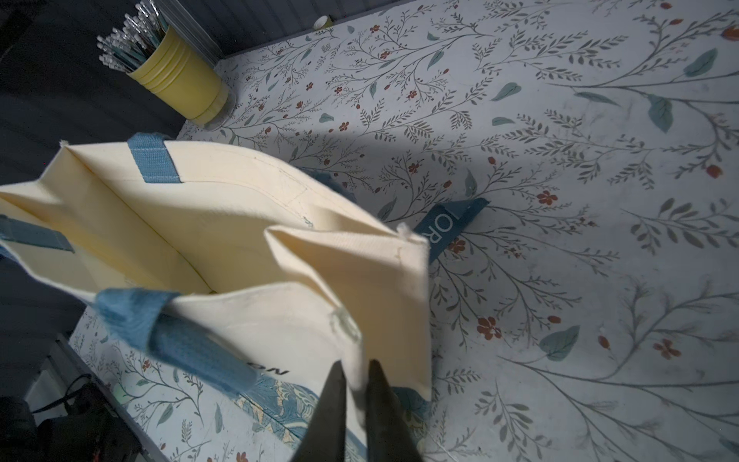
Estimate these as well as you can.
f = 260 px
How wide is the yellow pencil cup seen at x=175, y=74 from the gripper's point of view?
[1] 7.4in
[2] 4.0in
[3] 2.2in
2
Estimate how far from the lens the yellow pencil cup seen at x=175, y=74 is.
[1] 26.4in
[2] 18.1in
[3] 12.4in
2
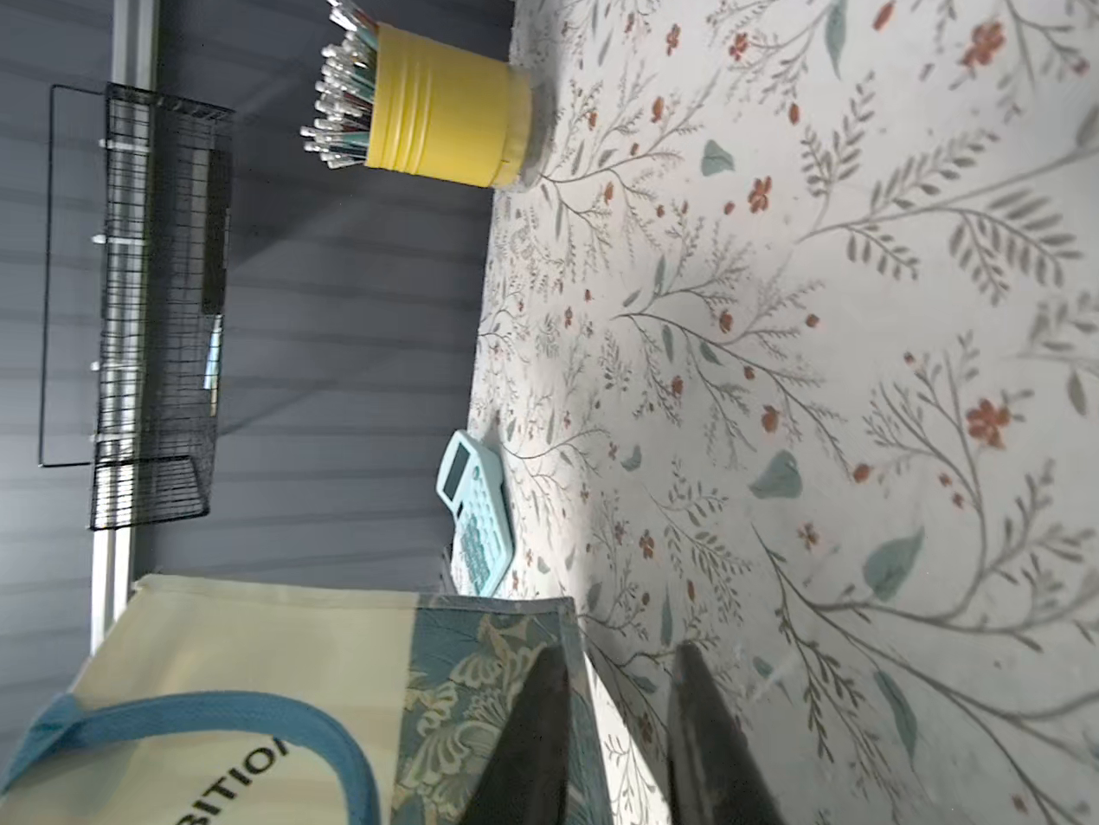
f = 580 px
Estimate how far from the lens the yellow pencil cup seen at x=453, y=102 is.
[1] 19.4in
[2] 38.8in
1
